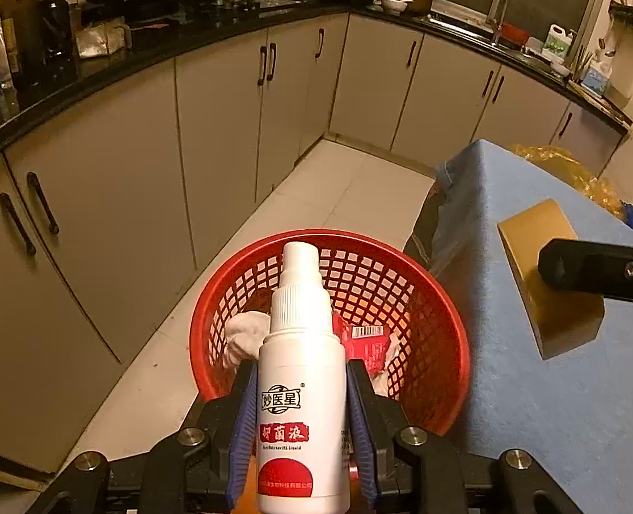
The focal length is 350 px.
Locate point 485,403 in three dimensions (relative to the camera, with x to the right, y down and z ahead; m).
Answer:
(0.128, 0.107, 0.222)

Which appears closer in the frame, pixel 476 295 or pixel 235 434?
pixel 235 434

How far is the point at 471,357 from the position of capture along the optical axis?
257 mm

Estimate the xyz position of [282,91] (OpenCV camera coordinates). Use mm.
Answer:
(-112, -577, 1115)

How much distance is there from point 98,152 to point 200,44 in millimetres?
322

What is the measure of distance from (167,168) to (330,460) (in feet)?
2.530

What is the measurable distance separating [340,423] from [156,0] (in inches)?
38.85

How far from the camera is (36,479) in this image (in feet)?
1.699

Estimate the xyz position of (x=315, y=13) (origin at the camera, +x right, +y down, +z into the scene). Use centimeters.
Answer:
(0.5, -88.1, 103.8)

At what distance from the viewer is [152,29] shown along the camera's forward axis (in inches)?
23.12

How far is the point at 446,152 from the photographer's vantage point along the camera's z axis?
1.635 meters

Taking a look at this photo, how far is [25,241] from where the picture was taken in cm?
40.1

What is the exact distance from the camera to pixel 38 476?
0.526m

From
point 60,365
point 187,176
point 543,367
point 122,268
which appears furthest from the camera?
point 187,176

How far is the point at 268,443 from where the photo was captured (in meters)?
0.092

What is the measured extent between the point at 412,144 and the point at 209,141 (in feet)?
3.849

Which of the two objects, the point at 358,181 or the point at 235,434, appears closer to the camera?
the point at 235,434

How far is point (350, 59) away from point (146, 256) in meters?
1.329

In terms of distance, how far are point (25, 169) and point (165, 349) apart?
27.65 inches

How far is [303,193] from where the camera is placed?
4.968 feet

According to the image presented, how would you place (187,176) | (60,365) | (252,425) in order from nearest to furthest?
(252,425) < (60,365) < (187,176)

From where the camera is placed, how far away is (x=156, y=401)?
2.711 ft
